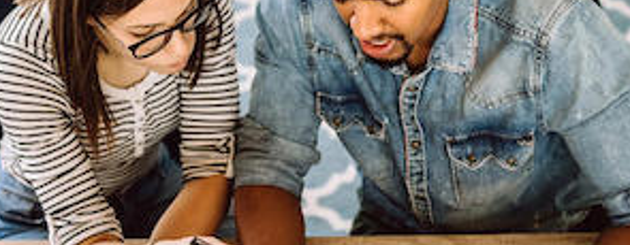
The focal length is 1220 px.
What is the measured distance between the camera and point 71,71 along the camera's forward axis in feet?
5.21

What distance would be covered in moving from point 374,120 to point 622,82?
35 centimetres

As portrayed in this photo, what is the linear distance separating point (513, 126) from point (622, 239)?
0.20m

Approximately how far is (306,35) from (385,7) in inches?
8.5

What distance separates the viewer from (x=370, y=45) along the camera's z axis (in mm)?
1492

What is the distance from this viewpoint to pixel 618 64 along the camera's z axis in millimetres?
1498

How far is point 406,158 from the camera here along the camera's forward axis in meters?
1.71

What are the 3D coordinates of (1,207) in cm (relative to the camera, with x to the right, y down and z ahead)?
(-49, 13, 192)

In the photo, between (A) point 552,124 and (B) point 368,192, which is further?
(B) point 368,192

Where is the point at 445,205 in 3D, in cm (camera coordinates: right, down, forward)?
(19, 12, 177)

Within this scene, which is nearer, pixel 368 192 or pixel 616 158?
pixel 616 158

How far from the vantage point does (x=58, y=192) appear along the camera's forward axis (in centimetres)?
164

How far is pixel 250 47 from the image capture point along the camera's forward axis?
10.4 ft

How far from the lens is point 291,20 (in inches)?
63.8

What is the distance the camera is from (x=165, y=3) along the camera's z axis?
154cm

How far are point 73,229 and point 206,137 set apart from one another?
241 mm

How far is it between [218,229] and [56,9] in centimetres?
46

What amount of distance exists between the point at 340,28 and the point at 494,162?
0.29m

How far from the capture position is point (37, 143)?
5.36ft

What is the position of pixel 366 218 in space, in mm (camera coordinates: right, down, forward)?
(81, 151, 1923)
